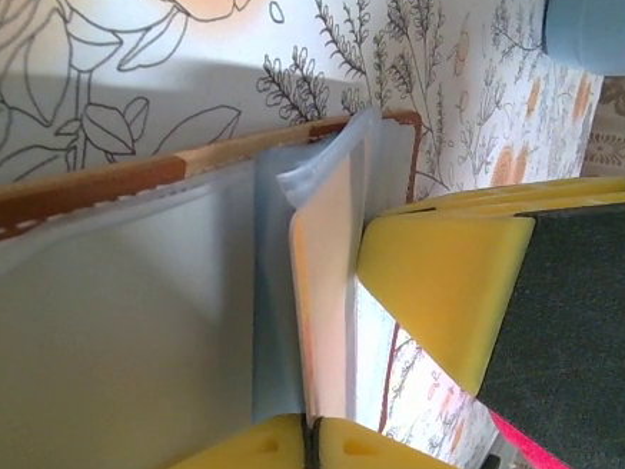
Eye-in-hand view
Is pixel x=378, y=153 or is pixel x=369, y=372 the farther one from the camera?
pixel x=369, y=372
Is pixel x=429, y=436 or is pixel x=129, y=323 the farther one from the camera?
pixel x=429, y=436
Is pixel x=75, y=47 or is pixel x=495, y=335 the farther one from the camera?
pixel x=495, y=335
need distance pixel x=378, y=153 to pixel x=75, y=47
Answer in millimeters.
85
i need the depth for pixel x=140, y=225
Answer in millimeters.
75
Judging from the image, how far is pixel x=369, y=372 from pixel x=495, y=335? Answer in millimeters.
75
If you measured straight from pixel x=129, y=323 to pixel x=429, y=436 with a ruler, what would you get? Answer in millimeters.
233
